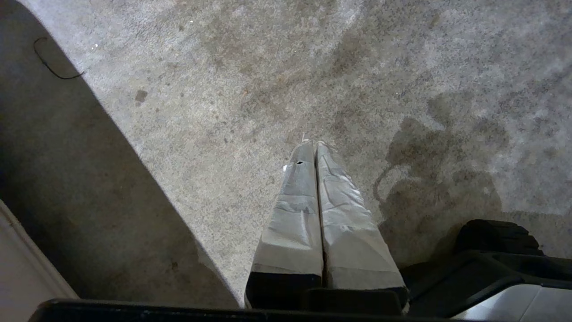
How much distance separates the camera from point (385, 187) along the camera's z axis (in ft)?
1.744

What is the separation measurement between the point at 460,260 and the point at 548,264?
9.3cm

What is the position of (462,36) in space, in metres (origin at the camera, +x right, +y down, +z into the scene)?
(0.300, -0.218, 0.488)

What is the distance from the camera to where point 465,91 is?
0.502 m

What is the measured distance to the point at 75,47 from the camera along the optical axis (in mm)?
511

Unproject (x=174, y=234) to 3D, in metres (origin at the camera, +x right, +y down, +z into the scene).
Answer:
(-0.218, 0.135, 0.555)

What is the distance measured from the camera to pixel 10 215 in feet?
1.347

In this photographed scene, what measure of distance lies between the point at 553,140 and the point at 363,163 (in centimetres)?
33.6

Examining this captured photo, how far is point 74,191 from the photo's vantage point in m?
0.549

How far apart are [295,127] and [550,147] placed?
0.457 meters

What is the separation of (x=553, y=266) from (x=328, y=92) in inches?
15.11

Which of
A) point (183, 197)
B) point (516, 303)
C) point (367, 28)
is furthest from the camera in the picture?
point (183, 197)

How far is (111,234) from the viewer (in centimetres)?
55.9

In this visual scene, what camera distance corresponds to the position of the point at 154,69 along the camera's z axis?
51.2 cm

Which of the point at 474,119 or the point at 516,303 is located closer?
the point at 516,303

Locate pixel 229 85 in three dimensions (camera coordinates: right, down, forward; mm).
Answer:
(-102, -140, 511)

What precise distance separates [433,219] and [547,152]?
0.231m

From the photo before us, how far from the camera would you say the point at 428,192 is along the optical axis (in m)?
0.531

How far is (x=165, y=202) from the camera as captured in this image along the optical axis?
54.7 cm

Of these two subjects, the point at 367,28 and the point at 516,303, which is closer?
the point at 516,303

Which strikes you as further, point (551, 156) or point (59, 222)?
point (59, 222)

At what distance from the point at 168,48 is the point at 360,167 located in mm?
403

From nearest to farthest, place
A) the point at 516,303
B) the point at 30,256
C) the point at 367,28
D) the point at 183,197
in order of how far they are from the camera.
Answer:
the point at 516,303
the point at 30,256
the point at 367,28
the point at 183,197
